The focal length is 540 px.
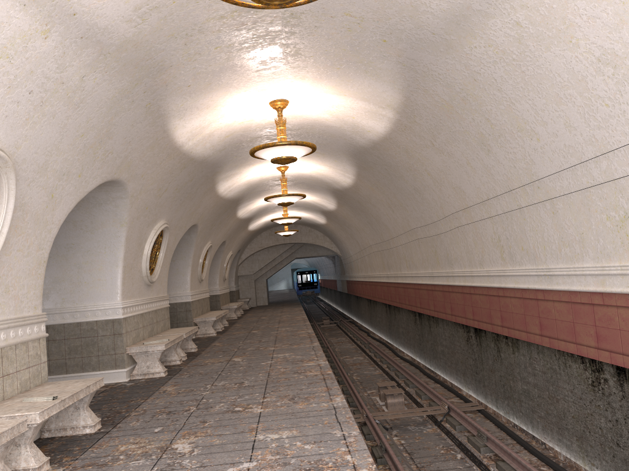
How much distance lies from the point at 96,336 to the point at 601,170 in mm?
7261

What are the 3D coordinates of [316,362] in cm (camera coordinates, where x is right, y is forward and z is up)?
(2, 857, -200)

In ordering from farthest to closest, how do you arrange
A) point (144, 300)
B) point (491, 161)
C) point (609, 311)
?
point (144, 300) → point (491, 161) → point (609, 311)

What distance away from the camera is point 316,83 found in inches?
293

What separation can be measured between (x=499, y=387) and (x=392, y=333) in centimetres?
858

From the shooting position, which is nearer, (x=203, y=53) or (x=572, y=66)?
(x=572, y=66)

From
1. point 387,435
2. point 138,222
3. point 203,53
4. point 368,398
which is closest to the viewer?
point 203,53

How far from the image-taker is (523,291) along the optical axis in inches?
272

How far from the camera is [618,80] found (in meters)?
4.05

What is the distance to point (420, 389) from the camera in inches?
403

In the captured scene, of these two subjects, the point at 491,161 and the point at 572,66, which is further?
the point at 491,161

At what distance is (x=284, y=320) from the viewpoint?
57.9ft

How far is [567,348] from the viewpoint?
19.4 ft

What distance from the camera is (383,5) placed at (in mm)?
5136

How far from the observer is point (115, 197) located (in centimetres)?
784

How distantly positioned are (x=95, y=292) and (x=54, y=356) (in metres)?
1.14

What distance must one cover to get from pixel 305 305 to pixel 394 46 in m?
38.5

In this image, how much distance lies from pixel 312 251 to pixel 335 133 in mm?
20194

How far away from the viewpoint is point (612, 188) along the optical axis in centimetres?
471

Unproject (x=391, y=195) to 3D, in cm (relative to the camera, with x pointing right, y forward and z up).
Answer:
(166, 1174, 85)

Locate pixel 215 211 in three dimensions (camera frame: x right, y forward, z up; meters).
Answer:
(-2.59, 14.23, 0.62)

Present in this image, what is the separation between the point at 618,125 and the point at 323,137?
20.7 feet

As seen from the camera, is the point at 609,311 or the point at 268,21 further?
the point at 268,21
